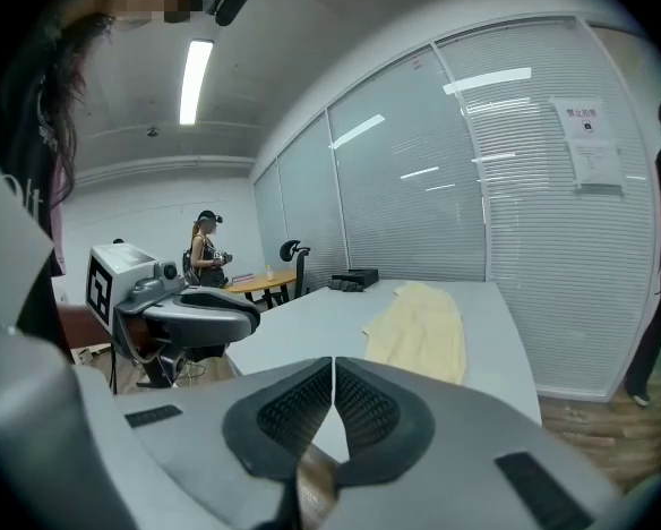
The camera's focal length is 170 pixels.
Prompt: Give the depth of the surface at <338, 245> relative to the camera. Round it.
Response: 162 cm

Prompt: If I'm looking through this camera, how far away is the surface at <257, 161>? Round it.
Response: 270 cm

Prompt: The surface at <179, 262> or the surface at <386, 187>: which one is nearer the camera?
Response: the surface at <386, 187>

Prompt: I need to know which of the surface at <303, 127> and the surface at <213, 140> is farther from the camera.
Response: the surface at <213, 140>

Prompt: The surface at <250, 213> closer than 200 cm to the lens? Write 1 for yes and 0 for no.
Response: 0

